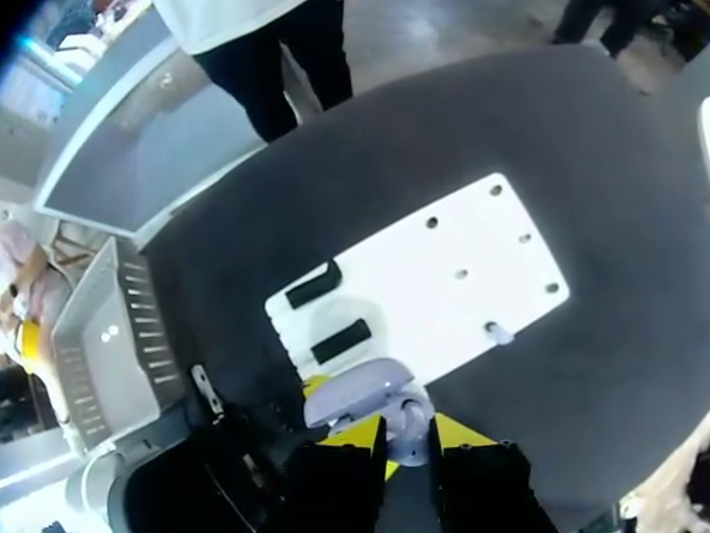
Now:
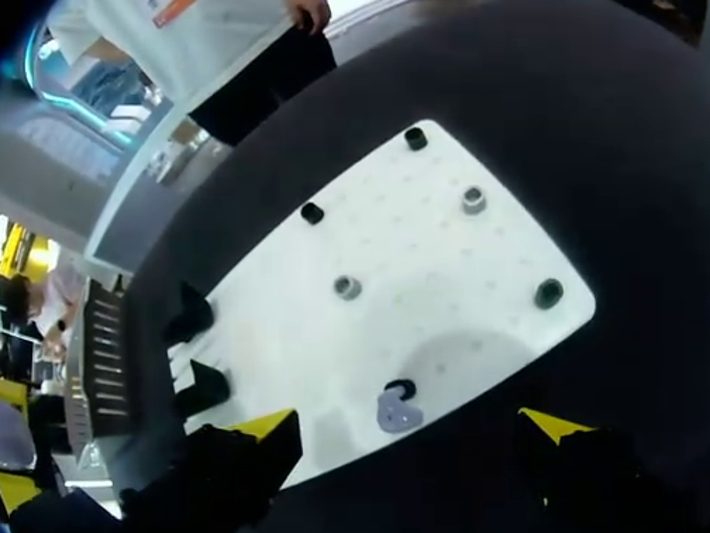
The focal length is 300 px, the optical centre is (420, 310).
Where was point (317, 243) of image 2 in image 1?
[437, 241]
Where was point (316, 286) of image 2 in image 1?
[441, 270]
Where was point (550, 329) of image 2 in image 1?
[550, 303]
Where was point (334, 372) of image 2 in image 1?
[454, 319]
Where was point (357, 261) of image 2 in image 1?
[465, 259]
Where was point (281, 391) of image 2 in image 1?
[415, 332]
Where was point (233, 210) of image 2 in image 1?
[331, 193]
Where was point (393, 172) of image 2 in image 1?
[482, 207]
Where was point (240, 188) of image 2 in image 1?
[333, 172]
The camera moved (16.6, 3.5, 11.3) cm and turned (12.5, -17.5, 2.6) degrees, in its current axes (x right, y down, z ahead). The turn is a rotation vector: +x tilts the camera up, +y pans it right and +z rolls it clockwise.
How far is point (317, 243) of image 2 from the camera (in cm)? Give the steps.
Match in image 1: (437, 241)
Lens distortion: small
Without the rotation = (437, 241) rotated by (-12.5, 17.5, -2.6) degrees = (530, 303)
Shift in x = 530 - 317 = 213 px
Pixels from centre = 530 - 420 = 110 px
Depth = (focal length · move right - pixels from centre · move ahead) / shift = (300 · 16.6 - 110 · 11.3) / 213 = (4980 - 1243) / 213 = 3737 / 213 = 17.5 cm
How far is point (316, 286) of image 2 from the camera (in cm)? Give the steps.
Match in image 1: (441, 270)
Lens distortion: small
Without the rotation = (441, 270) rotated by (-12.5, 17.5, -2.6) degrees = (538, 333)
Shift in x = 538 - 316 = 222 px
Pixels from centre = 538 - 420 = 118 px
Depth = (focal length · move right - pixels from centre · move ahead) / shift = (300 · 16.6 - 118 · 11.3) / 222 = (4980 - 1333.4) / 222 = 3646.6 / 222 = 16.4 cm
